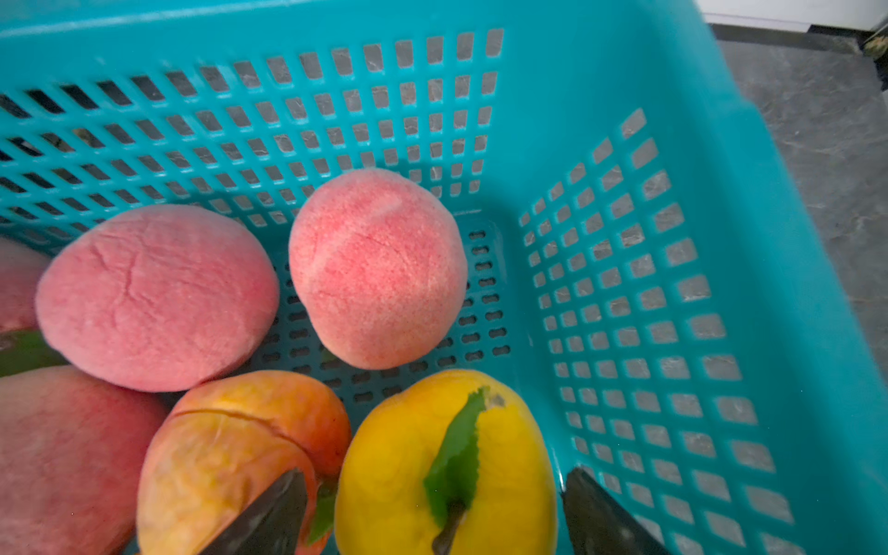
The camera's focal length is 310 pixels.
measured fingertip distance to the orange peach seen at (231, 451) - 0.07 m
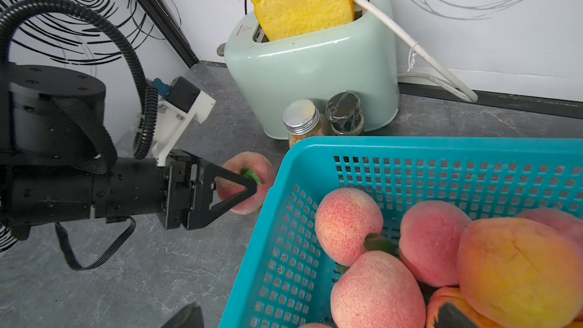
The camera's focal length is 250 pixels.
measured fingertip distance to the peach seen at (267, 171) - 0.25 m
